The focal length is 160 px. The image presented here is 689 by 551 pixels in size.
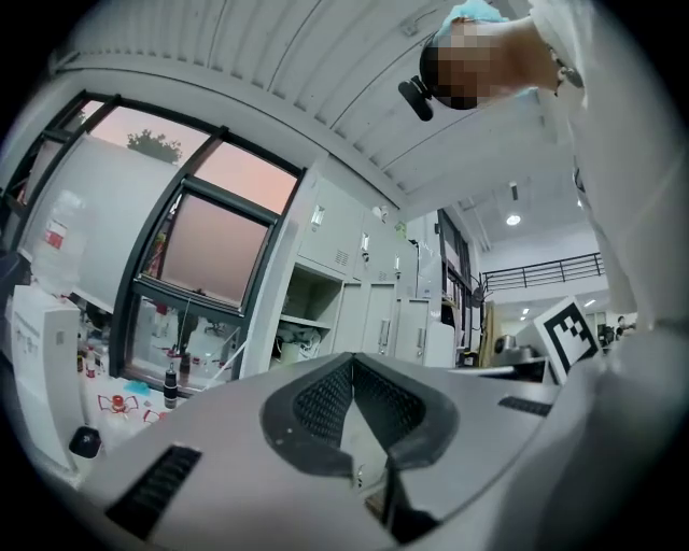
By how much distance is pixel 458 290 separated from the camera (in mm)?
3928

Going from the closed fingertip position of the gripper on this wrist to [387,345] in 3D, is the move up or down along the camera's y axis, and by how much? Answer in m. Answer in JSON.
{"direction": "down", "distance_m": 0.205}

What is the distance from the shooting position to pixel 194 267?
97.2 cm

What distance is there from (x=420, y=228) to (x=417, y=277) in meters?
1.499

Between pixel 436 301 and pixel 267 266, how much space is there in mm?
1382

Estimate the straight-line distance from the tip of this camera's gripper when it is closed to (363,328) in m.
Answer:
0.545

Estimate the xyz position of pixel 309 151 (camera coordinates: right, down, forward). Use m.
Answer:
(-0.343, -1.169, 1.300)

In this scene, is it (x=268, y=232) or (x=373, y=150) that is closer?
(x=268, y=232)

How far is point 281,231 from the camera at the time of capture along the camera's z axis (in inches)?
48.10

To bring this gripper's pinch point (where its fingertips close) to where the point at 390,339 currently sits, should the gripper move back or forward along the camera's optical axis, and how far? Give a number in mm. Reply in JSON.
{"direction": "forward", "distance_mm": 450}

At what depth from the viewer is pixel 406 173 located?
5.458 ft

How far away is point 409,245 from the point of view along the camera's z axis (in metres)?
1.163

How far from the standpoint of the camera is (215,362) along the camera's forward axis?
3.472 feet

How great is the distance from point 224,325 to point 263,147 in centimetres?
168.2

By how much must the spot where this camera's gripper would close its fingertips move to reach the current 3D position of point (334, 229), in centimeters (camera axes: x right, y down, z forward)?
(-6.4, -27.2, 65.4)

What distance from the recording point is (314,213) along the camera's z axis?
0.712m

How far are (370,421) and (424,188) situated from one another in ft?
7.363

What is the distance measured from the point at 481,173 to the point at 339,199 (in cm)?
161.1

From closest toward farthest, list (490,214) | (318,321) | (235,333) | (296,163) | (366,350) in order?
(366,350) < (318,321) < (235,333) < (296,163) < (490,214)

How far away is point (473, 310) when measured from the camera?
4.348m

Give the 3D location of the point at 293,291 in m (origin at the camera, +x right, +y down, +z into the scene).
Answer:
(-0.332, 0.101, 0.999)

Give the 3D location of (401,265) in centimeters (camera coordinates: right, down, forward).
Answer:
(36.6, -6.6, 105.1)

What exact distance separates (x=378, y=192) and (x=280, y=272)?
5.376ft

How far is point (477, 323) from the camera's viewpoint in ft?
13.558

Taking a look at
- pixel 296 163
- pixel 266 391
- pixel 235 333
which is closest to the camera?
pixel 266 391

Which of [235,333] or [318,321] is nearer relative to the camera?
[318,321]

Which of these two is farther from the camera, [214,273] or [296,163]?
[296,163]
